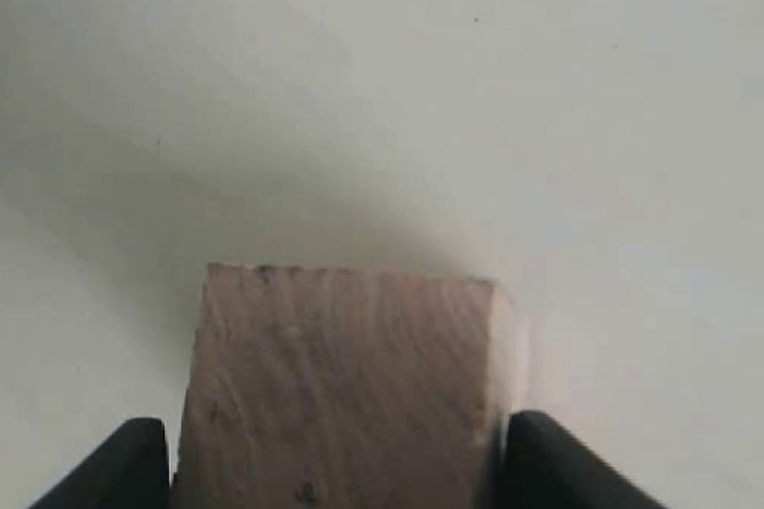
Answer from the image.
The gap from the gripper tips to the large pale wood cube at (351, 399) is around 1.6 cm.
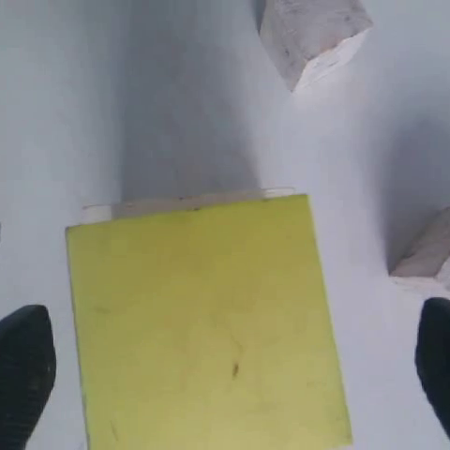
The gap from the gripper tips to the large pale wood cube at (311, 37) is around 16.7 cm.
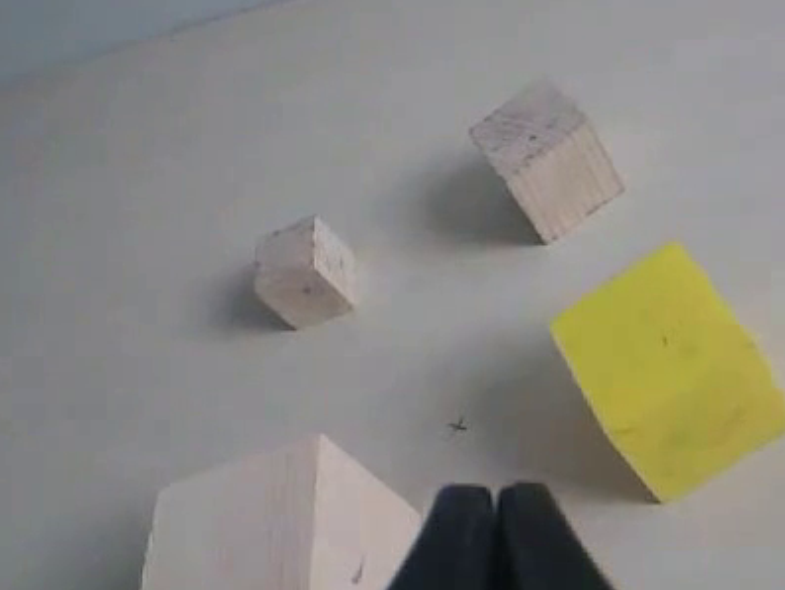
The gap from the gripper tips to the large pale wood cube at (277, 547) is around 24.9 cm.
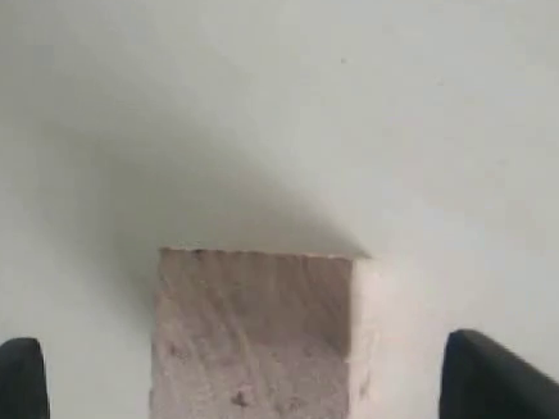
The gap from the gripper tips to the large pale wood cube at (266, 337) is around 3.0 cm.
